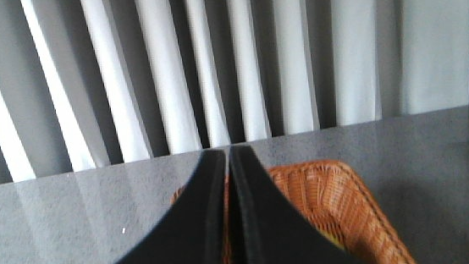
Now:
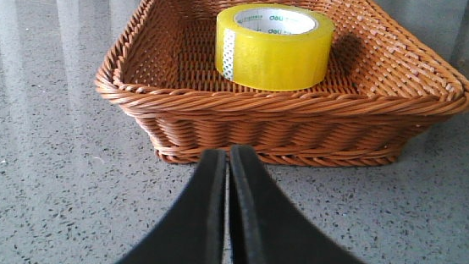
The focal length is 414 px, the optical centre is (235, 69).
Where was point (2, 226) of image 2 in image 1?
out of view
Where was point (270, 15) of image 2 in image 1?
hidden
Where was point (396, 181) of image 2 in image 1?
out of view
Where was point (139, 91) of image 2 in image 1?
out of view
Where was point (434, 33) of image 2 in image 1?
[443, 190]
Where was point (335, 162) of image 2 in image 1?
out of view
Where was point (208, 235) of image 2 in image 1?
on the gripper
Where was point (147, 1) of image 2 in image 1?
hidden
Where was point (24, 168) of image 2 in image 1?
out of view
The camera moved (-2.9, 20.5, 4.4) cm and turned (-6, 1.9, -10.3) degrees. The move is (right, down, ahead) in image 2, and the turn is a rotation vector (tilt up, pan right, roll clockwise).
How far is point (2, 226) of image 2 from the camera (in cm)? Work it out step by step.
Match in image 1: out of view, so can't triangulate
Estimated depth ~ 23.7 cm
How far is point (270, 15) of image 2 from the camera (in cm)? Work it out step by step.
Match in image 1: hidden, so can't triangulate
Estimated depth ~ 42.9 cm
